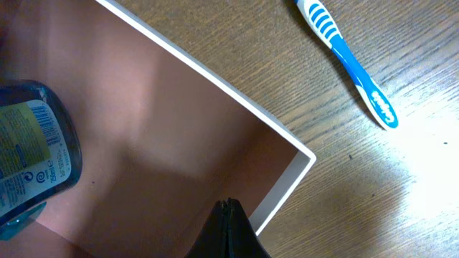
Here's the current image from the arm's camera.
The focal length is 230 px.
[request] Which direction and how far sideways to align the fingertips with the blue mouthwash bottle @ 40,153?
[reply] 11.5 centimeters left
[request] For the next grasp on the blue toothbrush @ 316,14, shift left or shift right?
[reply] Right
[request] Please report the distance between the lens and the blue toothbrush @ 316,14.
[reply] 14.5 centimeters
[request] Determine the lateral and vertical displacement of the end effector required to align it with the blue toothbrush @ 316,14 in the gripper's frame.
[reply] 5.5 centimeters right, 7.3 centimeters up
